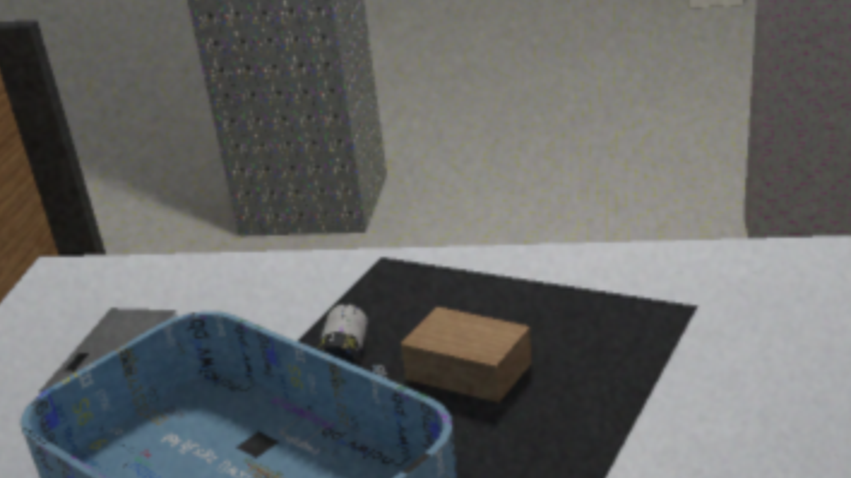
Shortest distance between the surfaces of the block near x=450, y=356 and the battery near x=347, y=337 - 4cm
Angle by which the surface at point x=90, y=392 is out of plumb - 0 degrees
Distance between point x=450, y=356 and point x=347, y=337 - 9cm
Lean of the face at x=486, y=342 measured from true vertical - 90 degrees
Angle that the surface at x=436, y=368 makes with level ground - 90 degrees
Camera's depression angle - 28 degrees
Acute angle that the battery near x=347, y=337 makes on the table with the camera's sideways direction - 85 degrees
